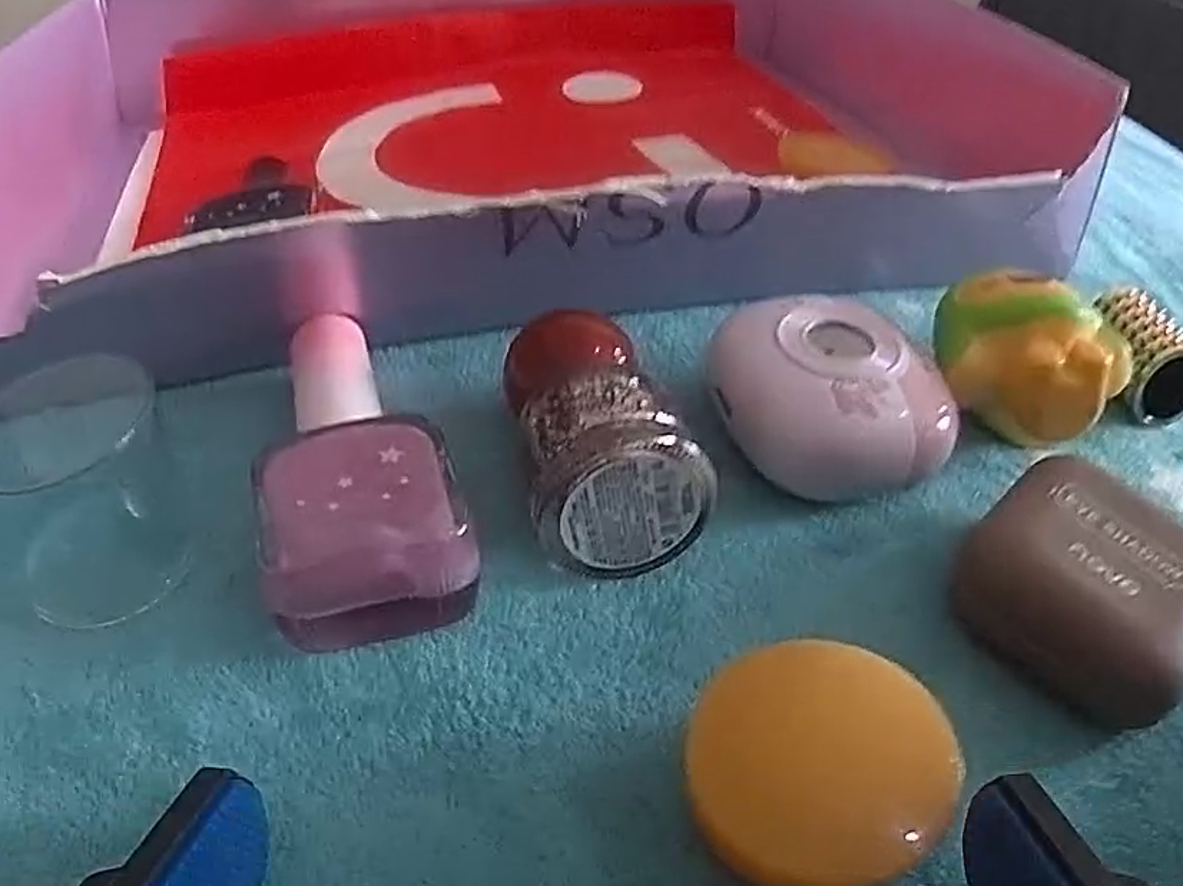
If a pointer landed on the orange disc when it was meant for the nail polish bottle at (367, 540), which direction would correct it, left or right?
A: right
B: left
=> B
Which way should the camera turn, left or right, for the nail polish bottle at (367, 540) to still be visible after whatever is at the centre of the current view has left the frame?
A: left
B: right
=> A
